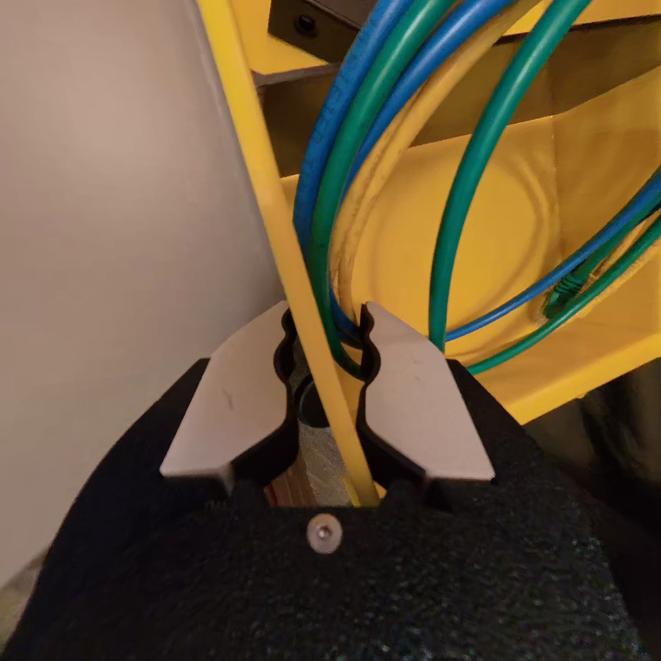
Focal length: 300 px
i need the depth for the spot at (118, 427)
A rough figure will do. 18 cm
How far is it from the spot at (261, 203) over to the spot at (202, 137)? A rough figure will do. 11 cm
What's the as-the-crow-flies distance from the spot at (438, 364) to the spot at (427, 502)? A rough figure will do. 4 cm
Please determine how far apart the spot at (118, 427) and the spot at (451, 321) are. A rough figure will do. 22 cm
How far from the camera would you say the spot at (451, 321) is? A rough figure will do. 19 cm
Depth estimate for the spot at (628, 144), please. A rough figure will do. 16 cm
